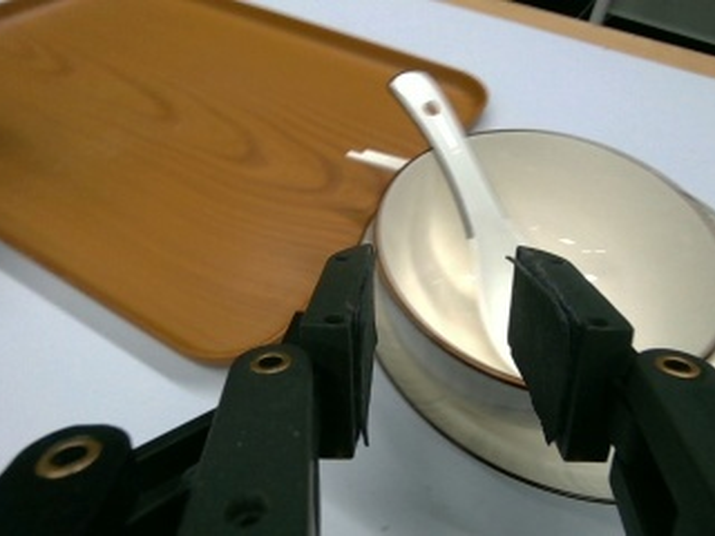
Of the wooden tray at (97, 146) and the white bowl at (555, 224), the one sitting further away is the wooden tray.
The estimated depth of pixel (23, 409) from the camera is 19.9 cm.
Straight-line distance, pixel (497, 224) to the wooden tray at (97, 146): 24.4 cm.
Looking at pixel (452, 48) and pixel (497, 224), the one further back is pixel (452, 48).
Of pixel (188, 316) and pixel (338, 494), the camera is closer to pixel (338, 494).
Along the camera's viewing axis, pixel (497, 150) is 18.9 cm out.
